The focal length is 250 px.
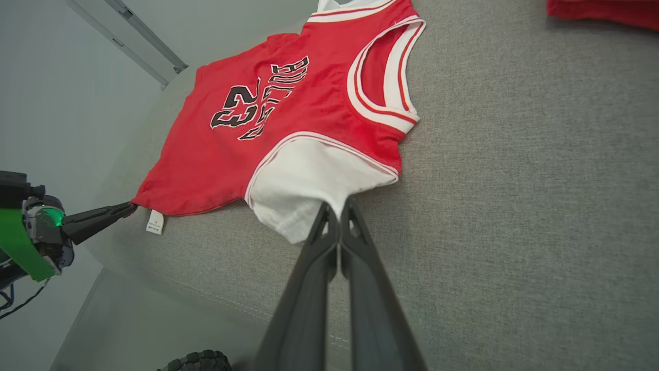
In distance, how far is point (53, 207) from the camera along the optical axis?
0.312 meters

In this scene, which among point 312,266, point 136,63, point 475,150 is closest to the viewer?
point 312,266

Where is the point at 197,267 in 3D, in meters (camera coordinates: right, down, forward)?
(-0.155, 0.099, 0.297)

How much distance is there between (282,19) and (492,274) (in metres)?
0.870

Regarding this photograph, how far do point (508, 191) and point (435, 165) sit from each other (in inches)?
2.03

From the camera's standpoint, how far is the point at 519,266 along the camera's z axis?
15.5 centimetres

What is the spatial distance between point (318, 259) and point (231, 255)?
22.8 cm

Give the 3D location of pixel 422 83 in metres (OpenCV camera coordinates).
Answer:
(0.086, -0.093, 0.238)

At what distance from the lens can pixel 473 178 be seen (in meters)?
0.184

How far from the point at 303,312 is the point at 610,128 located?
22.2 centimetres

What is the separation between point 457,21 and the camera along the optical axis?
0.258 meters

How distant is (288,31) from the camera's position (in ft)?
1.456

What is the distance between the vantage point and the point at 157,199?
35.5cm

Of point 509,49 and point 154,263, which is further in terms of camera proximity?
point 154,263

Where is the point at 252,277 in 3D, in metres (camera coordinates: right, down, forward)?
(-0.077, 0.094, 0.252)

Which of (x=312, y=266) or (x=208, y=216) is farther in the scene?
(x=208, y=216)

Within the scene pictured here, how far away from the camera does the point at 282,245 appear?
242 mm

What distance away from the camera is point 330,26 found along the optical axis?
0.348 meters

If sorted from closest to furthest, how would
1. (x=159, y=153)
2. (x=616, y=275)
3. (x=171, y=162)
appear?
(x=616, y=275), (x=171, y=162), (x=159, y=153)

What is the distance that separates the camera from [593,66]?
7.00 inches

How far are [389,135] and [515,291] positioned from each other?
0.141 metres

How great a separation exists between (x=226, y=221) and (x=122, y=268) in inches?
9.74

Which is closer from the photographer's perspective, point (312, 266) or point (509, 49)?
point (312, 266)
